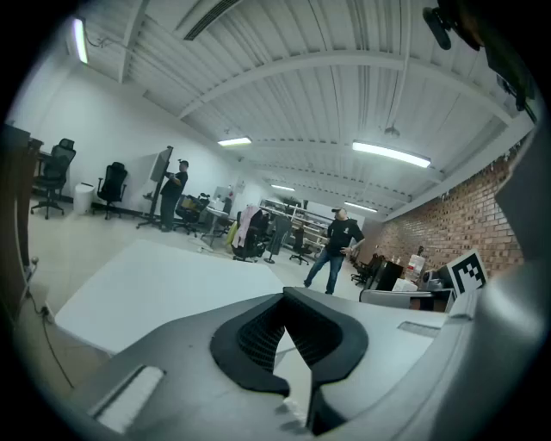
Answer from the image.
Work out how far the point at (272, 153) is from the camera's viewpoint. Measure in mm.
3463
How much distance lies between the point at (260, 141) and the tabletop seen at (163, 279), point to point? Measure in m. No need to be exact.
3.46
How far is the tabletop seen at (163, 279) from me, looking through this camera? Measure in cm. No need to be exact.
36
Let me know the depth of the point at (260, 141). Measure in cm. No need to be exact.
298
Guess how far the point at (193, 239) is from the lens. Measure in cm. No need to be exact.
261
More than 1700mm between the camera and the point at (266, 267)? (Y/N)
N.
